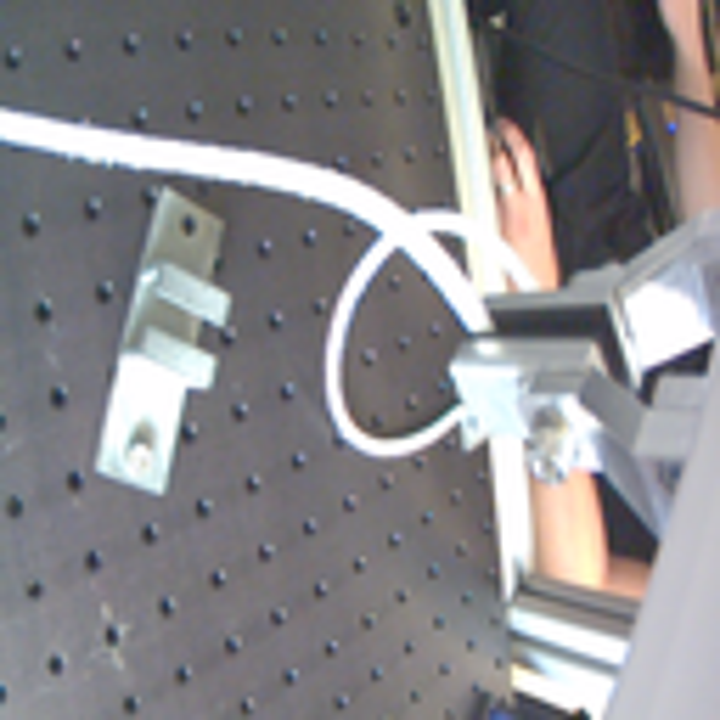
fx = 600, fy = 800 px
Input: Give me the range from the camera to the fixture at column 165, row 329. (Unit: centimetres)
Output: 21.8cm.
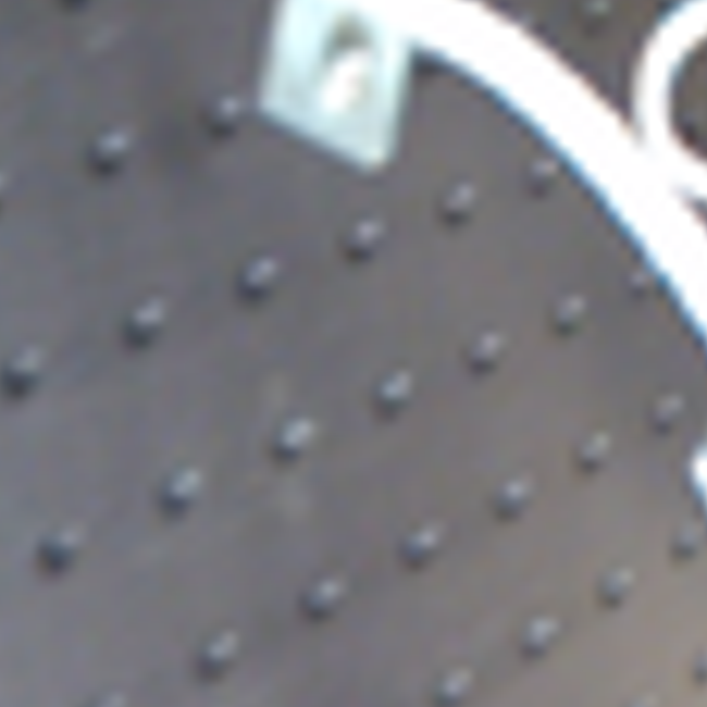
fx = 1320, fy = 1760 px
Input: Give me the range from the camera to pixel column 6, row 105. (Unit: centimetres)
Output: 23.0cm.
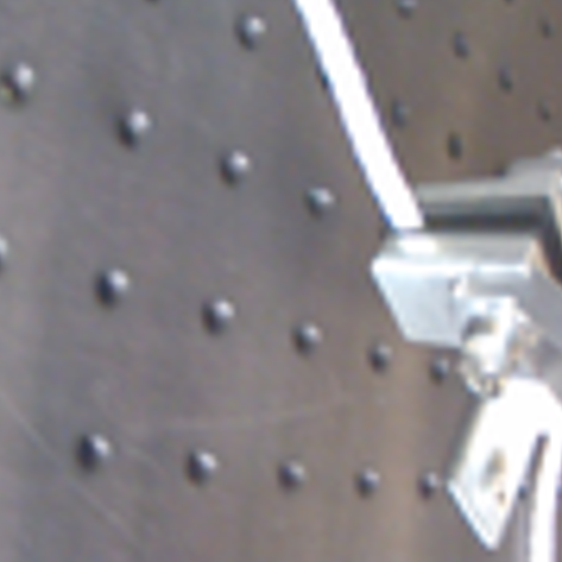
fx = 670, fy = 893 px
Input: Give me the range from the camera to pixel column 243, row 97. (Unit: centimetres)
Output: 14.6cm.
